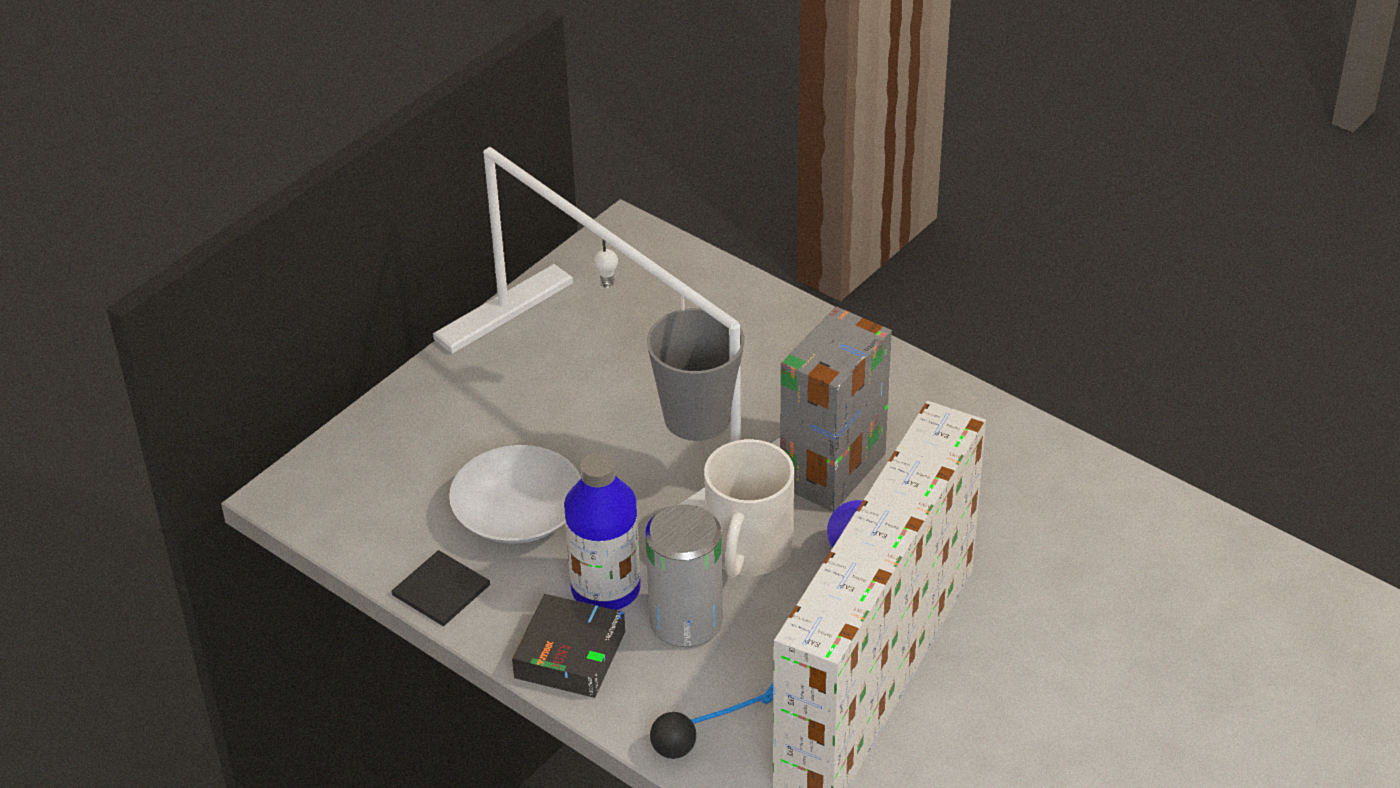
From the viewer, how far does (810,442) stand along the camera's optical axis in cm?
219.7

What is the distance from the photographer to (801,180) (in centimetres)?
375.8

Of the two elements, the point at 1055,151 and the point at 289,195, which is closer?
the point at 289,195

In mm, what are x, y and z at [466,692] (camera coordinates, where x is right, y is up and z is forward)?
(-289, -370, 2944)

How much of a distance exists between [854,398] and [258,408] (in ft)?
2.02

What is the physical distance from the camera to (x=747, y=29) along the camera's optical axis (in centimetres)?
443.8

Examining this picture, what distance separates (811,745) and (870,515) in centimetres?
19.5

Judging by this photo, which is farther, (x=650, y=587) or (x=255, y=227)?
(x=255, y=227)

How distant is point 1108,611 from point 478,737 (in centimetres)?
111.6

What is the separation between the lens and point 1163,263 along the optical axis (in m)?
3.92

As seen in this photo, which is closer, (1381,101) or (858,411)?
(858,411)

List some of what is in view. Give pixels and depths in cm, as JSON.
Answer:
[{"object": "cup", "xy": [694, 372], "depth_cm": 211.5}, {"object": "box", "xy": [569, 645], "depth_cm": 208.7}]

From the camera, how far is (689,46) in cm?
440.1

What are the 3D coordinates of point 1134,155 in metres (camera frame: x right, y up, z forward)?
(0.757, 0.415, 4.137)

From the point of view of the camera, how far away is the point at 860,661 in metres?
1.91

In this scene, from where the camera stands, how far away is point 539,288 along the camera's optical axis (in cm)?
246.5

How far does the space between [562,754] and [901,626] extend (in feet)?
4.22

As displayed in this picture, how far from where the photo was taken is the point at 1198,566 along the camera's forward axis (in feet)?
7.15
